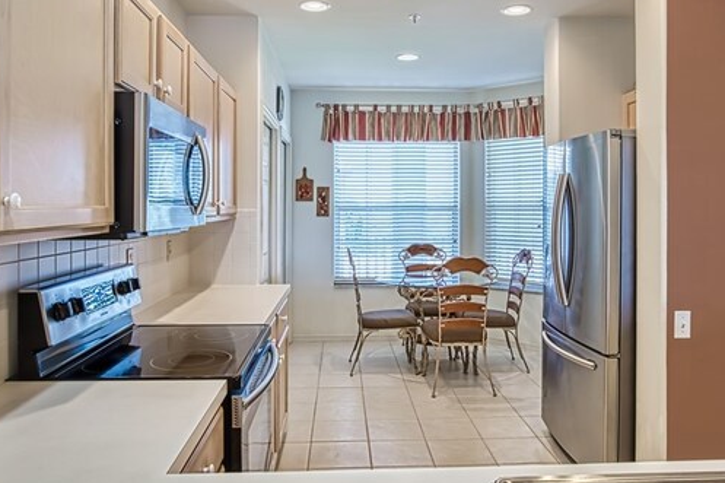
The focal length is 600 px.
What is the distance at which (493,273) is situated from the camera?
6.00 meters

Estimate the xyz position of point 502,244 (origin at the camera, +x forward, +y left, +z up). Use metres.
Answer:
(6.05, -1.43, -0.03)

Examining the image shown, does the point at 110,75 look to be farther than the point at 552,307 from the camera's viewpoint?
No

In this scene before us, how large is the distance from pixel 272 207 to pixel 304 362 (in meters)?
1.39

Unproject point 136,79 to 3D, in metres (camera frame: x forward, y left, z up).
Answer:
(1.94, 0.73, 0.53)

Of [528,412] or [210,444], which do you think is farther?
[528,412]

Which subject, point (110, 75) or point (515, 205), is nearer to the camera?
point (110, 75)

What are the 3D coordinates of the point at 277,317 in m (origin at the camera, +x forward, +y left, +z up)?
(3.10, 0.43, -0.39)

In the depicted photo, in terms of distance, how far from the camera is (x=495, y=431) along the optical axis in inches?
144

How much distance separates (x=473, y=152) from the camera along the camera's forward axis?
6253 millimetres

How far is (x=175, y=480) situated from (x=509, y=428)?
294 cm

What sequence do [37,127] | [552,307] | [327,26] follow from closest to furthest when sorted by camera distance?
1. [37,127]
2. [552,307]
3. [327,26]

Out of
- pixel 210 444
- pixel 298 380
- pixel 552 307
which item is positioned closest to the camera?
pixel 210 444

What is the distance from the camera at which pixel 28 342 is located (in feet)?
5.77

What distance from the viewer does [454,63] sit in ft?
16.4

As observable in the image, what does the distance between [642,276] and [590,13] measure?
5.99 ft

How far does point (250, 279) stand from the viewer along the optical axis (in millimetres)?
3750

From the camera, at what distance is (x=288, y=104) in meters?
5.91

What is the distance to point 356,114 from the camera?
6.15 metres

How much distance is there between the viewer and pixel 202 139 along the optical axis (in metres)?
2.46

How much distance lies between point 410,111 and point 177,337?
4.35 m

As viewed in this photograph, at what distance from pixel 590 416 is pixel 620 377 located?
10.7 inches

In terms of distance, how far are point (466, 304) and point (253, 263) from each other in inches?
59.4
